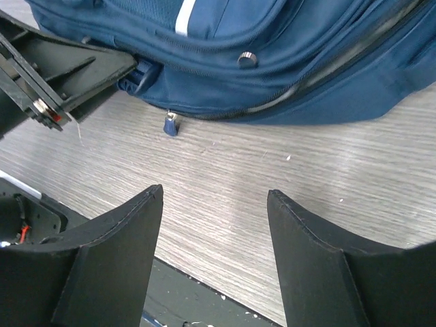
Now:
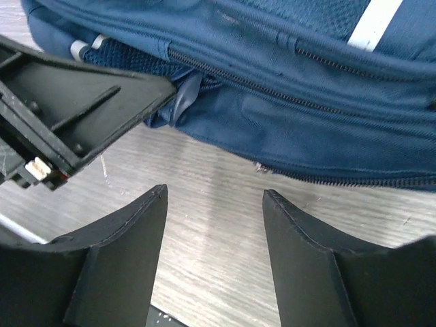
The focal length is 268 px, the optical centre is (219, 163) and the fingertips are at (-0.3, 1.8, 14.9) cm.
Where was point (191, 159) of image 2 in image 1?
[136, 121]
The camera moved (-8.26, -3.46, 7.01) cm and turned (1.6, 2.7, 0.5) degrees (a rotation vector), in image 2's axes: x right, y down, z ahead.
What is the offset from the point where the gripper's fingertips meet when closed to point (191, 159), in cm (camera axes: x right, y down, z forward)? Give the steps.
Same point in image 1: (136, 121)
Lens distortion: small
With the camera's turn undone = (136, 121) rotated by (-1.6, -2.7, -0.5) degrees = (122, 129)
Shift in x = 122 - 191 = -69 px
Pixels from centre = 122 - 219 = -97 px
Depth = (focal length * move right - pixels from centre * move ahead) / shift = (268 * (-8.26) - (-97) * 7.01) / (-69) = (-2213.68 - (-679.97)) / (-69) = -1533.71 / (-69) = 22.2 cm
Right of the camera = (x - centre x) * depth / focal length = (191 - 219) * 22.2 / 268 = -2.3 cm
Down from the camera = (y - centre y) * depth / focal length = (159 - 163) * 22.2 / 268 = -0.3 cm
From the fingertips = (right, down, depth) - fingertips = (-2.3, -0.3, 22.2) - (-0.3, 1.8, 14.9) = (-2.0, -2.1, 7.3) cm
Between the fingers? no
